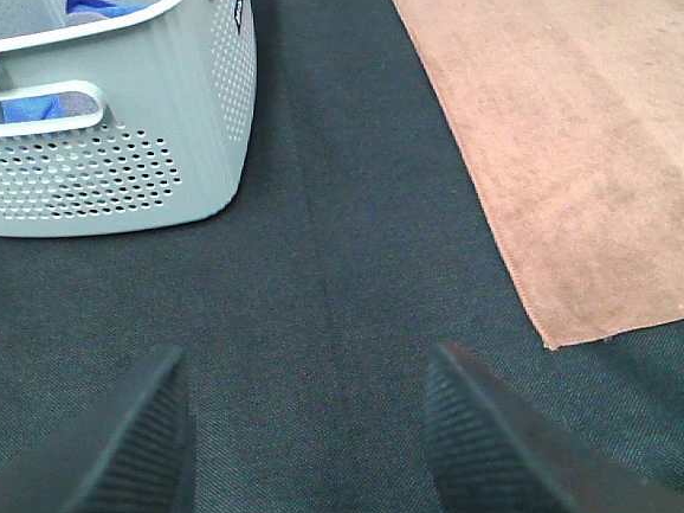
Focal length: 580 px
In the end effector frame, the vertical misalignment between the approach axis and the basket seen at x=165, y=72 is 0.04 m up.
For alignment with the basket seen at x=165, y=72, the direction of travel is left.
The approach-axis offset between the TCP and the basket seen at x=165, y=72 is 0.27 m.
